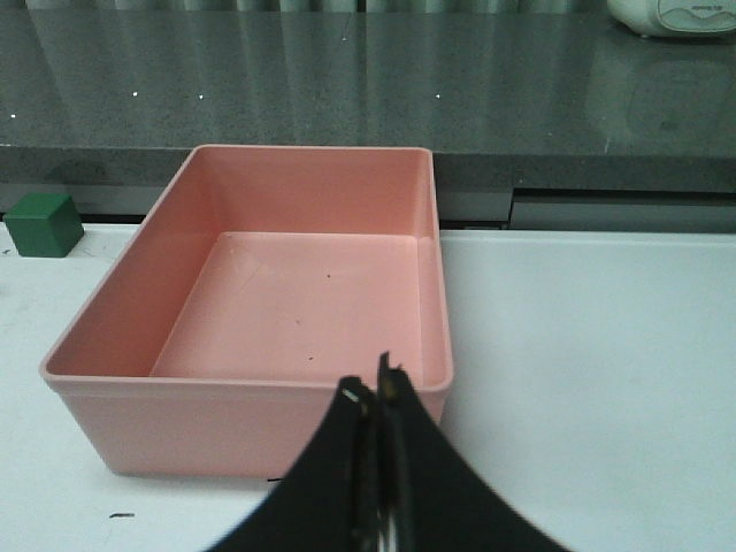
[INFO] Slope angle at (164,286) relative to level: 87 degrees
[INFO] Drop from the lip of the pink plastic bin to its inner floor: 0.098 m
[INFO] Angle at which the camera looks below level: 37 degrees
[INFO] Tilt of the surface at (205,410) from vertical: 3 degrees
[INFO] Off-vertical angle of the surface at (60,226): 2 degrees
